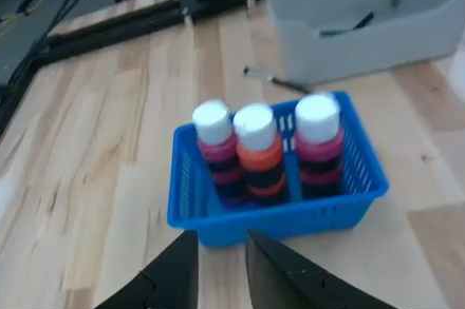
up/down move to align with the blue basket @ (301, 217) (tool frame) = down: 50 mm
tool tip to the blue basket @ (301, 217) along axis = 128 mm
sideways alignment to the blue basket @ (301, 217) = right: 67 mm
